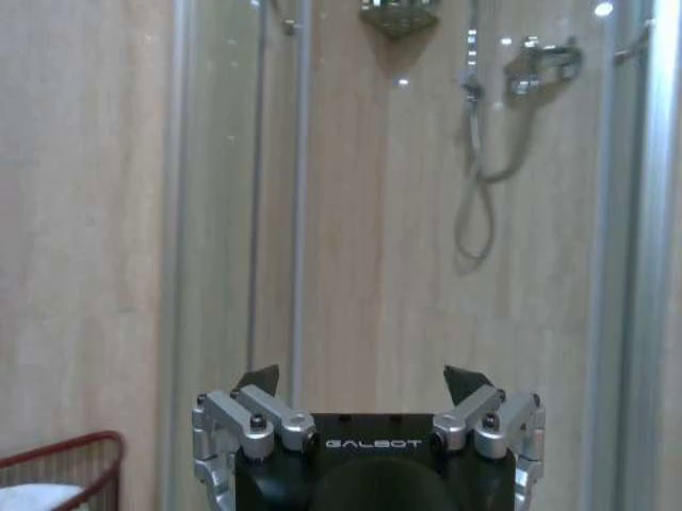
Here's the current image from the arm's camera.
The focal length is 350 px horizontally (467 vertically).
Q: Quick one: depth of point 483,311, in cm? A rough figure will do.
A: about 114 centimetres
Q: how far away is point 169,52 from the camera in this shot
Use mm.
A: about 848 millimetres
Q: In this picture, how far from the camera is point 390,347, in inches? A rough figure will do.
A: about 54 inches
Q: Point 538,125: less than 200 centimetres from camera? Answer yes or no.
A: yes
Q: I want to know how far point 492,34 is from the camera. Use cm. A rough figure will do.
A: about 114 centimetres
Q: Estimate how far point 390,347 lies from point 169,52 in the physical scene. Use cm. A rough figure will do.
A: about 103 centimetres
